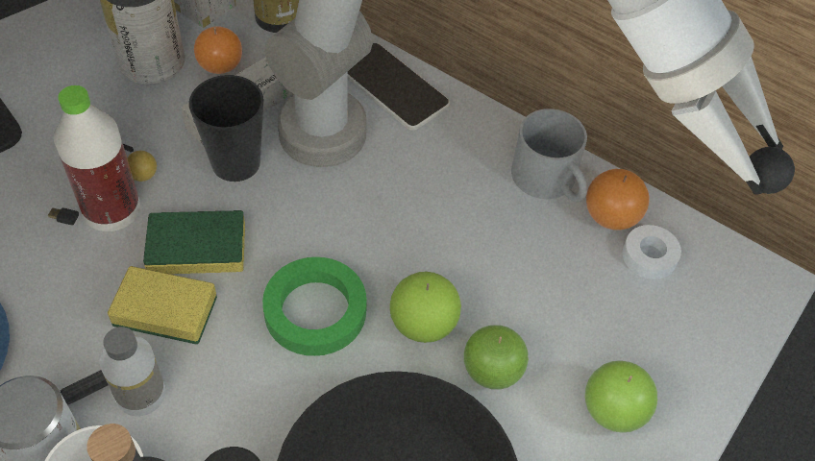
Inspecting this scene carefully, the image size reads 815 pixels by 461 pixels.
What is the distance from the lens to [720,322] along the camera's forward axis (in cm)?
110.0

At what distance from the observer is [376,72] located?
4.258 ft

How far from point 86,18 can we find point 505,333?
2.509ft

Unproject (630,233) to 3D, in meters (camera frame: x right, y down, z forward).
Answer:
(0.266, 0.004, 1.144)

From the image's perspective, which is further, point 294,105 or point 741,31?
point 294,105

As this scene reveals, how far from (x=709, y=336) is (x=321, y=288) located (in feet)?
1.460

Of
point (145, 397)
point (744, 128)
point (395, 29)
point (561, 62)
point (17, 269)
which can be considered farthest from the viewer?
point (395, 29)

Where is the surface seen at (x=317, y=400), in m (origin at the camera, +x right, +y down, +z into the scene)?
(-0.091, 0.173, 0.972)

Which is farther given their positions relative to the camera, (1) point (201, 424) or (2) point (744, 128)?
(2) point (744, 128)

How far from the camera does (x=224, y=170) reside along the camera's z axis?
3.831ft

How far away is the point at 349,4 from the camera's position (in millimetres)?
1004

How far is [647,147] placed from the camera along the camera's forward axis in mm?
1485

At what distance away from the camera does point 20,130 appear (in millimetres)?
1212

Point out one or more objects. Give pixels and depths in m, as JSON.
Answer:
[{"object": "ball", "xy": [141, 165], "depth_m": 1.154}, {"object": "sponge", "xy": [195, 242], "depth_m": 1.101}]

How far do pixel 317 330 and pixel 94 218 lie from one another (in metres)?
0.302

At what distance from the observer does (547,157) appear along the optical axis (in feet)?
3.717

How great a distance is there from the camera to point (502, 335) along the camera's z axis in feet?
3.298

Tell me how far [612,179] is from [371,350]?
348 millimetres
